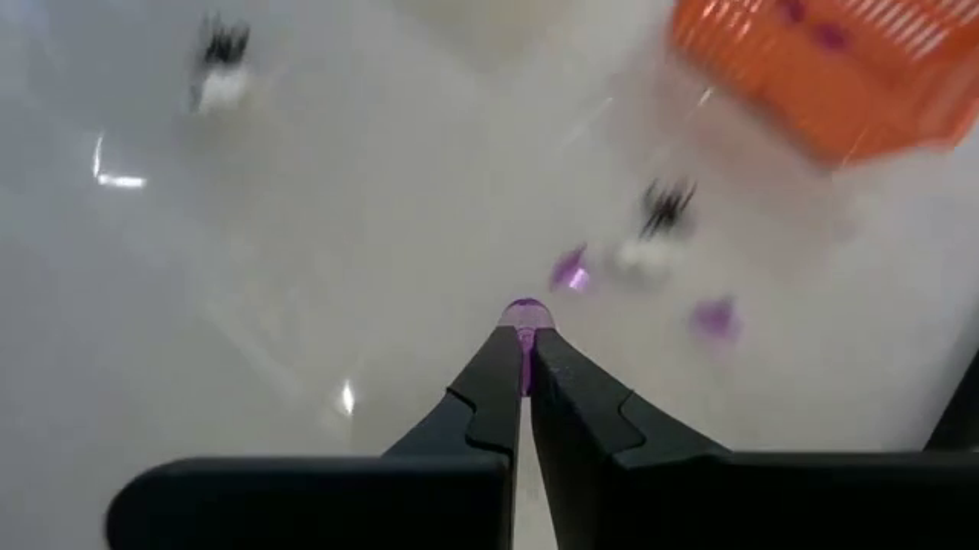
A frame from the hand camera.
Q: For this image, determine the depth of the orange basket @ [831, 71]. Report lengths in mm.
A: 231 millimetres
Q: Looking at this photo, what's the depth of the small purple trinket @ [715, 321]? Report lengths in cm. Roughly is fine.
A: 25 centimetres
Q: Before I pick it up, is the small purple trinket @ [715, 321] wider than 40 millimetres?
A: no
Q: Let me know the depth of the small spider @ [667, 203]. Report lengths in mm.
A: 264 millimetres
